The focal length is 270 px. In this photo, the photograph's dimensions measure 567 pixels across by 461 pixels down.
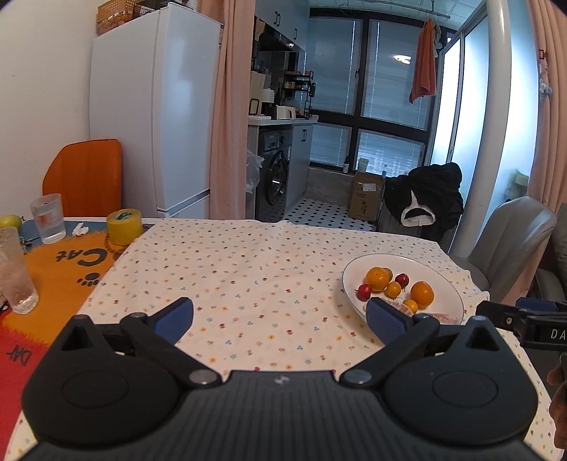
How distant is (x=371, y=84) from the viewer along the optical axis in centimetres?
237.0

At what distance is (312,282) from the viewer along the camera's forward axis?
431 millimetres

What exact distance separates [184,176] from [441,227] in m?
1.244

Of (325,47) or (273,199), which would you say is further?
(325,47)

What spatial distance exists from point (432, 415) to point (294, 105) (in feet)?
9.904

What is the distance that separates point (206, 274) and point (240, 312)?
10.3 cm

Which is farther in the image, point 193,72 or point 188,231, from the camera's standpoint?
point 193,72

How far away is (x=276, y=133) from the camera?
72.26 inches

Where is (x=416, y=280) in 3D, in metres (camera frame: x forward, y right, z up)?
(0.428, 0.245, -0.078)

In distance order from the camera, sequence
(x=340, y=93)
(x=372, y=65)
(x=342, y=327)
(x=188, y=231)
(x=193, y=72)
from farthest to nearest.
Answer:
(x=340, y=93), (x=372, y=65), (x=193, y=72), (x=188, y=231), (x=342, y=327)

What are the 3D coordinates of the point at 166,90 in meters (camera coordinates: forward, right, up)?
(0.815, -0.434, 0.552)

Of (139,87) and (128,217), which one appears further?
(139,87)

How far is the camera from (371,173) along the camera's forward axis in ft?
8.426

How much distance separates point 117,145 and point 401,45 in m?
2.811

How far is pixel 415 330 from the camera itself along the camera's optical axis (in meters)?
0.078

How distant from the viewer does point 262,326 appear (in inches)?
13.27

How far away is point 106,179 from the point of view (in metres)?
0.879

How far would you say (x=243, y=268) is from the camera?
441 millimetres

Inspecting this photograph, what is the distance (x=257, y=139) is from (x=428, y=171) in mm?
1056

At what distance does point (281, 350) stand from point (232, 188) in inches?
44.87

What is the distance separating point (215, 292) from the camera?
387mm

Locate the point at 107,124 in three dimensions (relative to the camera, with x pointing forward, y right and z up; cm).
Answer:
(91.9, -78.2, 50.8)

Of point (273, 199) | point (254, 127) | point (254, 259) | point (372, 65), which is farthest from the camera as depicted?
point (372, 65)
